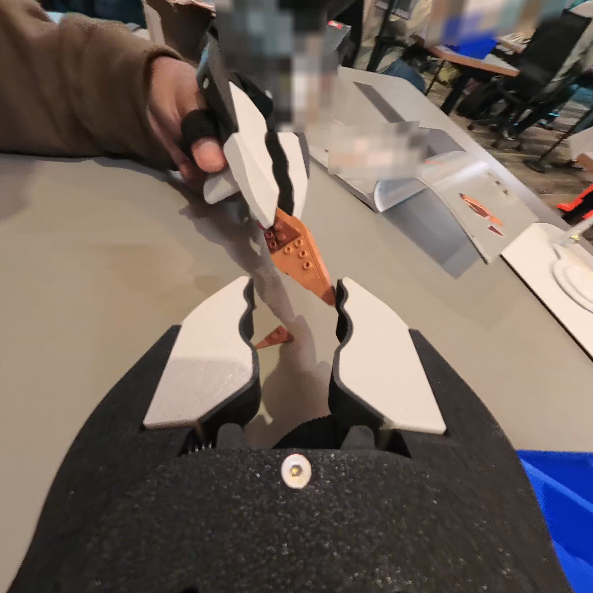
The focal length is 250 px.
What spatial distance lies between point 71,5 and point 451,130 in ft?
6.429

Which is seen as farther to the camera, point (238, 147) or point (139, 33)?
point (139, 33)

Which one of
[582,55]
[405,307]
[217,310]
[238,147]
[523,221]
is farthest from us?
[582,55]

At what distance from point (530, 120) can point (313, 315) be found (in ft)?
14.572

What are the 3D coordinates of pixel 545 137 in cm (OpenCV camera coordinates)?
(355.2, -228.4, 359.0)

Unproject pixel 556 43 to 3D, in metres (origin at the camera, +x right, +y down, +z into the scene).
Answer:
(2.448, -2.386, 2.359)

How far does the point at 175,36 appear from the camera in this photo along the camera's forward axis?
1.303ft

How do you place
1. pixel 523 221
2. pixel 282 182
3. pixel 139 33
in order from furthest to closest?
pixel 139 33, pixel 523 221, pixel 282 182

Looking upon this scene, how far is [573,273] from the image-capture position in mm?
305

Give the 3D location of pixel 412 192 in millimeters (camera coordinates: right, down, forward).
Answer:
(157, -142, 340)

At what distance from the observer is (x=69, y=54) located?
200 mm

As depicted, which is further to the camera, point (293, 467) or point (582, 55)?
point (582, 55)

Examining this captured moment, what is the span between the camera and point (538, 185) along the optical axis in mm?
2617

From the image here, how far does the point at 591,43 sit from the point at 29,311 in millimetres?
4180

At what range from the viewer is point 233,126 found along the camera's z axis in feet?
0.481

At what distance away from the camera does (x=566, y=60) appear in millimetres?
2322

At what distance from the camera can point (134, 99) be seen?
0.210 meters

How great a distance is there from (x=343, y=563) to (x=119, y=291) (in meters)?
0.207

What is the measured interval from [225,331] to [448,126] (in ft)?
2.215

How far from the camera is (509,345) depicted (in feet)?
0.782

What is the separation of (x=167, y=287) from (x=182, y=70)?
6.35 inches

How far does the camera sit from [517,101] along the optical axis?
8.894 feet

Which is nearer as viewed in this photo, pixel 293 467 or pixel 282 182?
pixel 293 467
